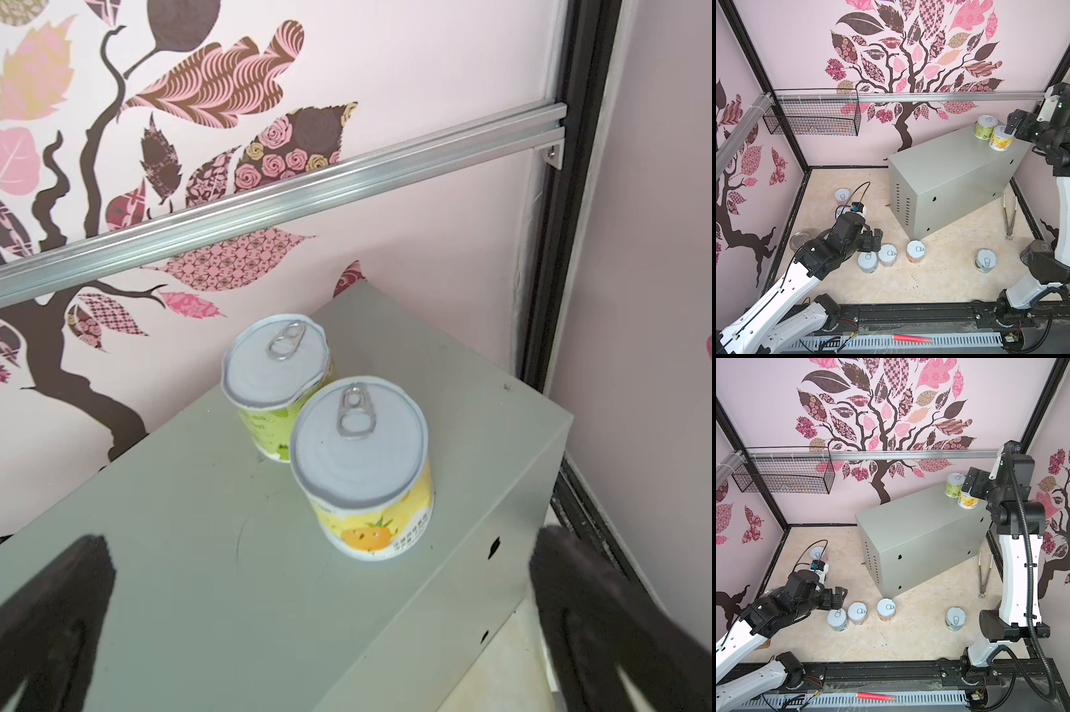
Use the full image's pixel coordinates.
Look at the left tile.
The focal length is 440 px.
Operator: Horizontal alignment with the yellow-labelled can located at 361,466 requires moving which way, left or right? Answer in JSON.
Robot: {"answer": "right"}
Operator: Determine the axial distance between the fingertips and the yellow-labelled can located at 361,466. (Unit: cm) Answer in JSON.
Robot: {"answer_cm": 10.3}
Operator: Where does the green-labelled can located at 278,391 sit, left or right, with respect to the gripper? Answer in JSON.
Robot: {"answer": "left"}
Operator: Would moving the gripper 7 cm in its pointing direction leave it still before the green-labelled can located at 278,391? Answer in JSON.
Robot: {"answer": true}
